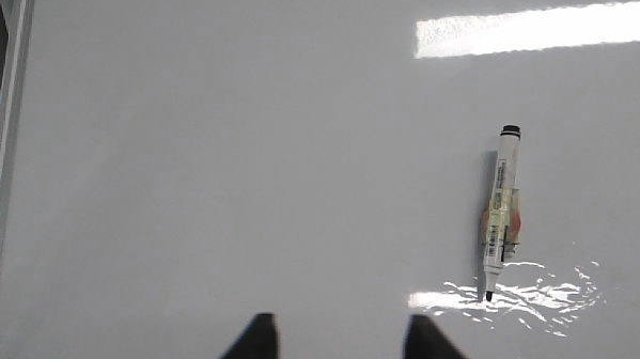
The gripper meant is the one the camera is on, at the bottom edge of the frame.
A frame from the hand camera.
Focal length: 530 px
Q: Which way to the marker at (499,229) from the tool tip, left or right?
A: I'm going with right.
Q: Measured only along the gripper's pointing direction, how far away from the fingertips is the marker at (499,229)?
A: Roughly 26.7 cm.
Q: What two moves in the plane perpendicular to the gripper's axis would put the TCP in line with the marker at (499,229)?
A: You'd move 12.3 cm to the right and 8.7 cm down.
